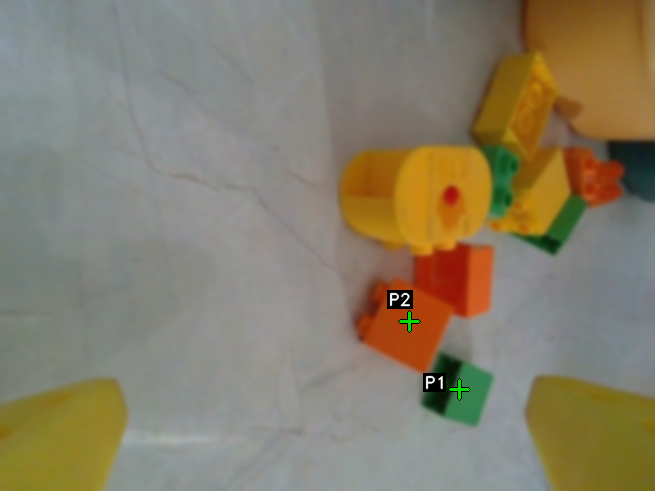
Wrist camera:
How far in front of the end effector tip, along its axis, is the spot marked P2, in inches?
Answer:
approx. 2.8 inches
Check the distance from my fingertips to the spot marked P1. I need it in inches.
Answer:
approx. 5.8 inches
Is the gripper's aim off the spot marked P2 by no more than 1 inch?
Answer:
no
